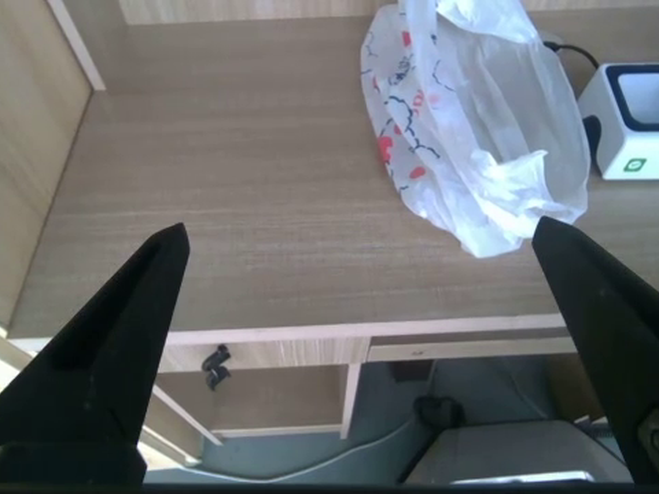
1. The spot at (113,362) or the spot at (573,276): which one is nearer the camera?
the spot at (113,362)
2. camera to the spot at (224,41) distance pls
24.0 in
3. What's the z-distance of the spot at (438,205) from the camera?
16.0 in
